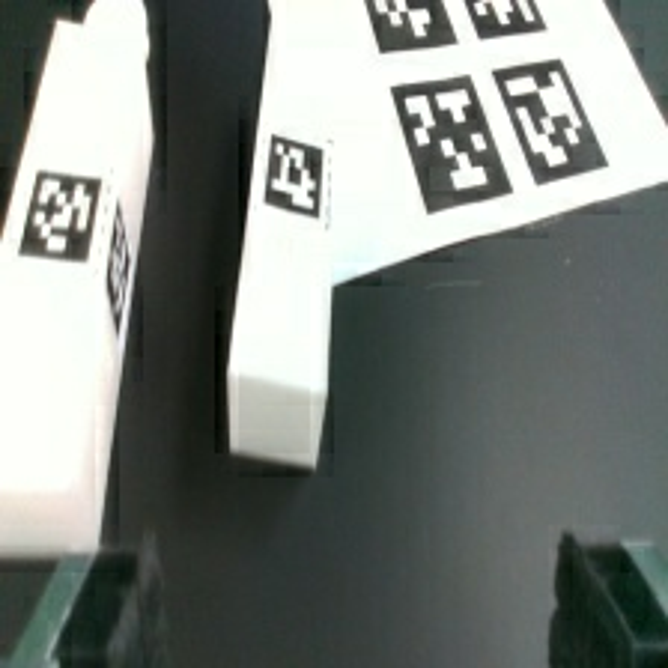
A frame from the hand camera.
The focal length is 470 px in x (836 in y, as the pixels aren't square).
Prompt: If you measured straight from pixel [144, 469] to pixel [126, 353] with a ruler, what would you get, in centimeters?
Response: ~2.7 cm

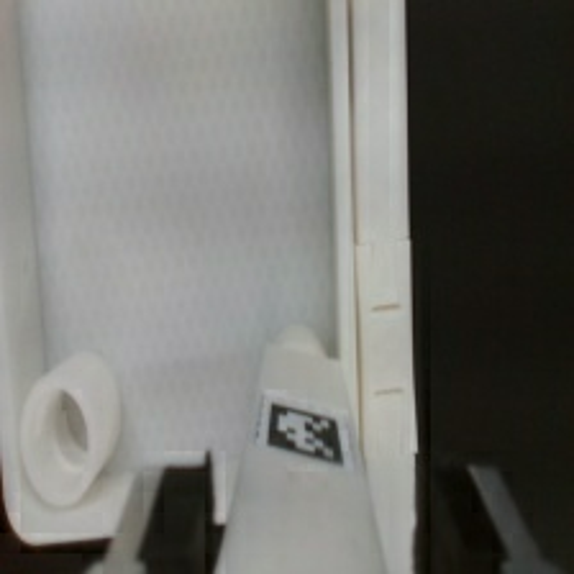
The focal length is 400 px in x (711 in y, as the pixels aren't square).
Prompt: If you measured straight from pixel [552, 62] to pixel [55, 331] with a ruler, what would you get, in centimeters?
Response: ~23.9 cm

